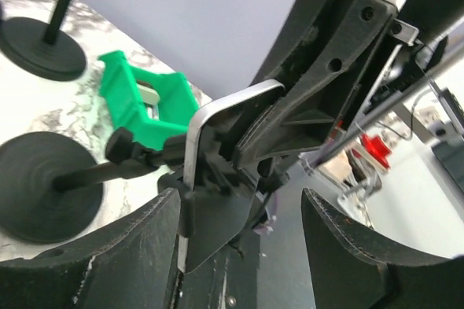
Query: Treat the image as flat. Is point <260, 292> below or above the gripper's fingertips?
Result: Below.
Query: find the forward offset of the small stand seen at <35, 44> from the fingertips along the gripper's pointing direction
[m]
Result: 0.312 m.
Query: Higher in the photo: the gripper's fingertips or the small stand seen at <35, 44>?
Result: The small stand seen at <35, 44>.
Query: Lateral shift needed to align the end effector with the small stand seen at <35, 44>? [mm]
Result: 298 mm left.
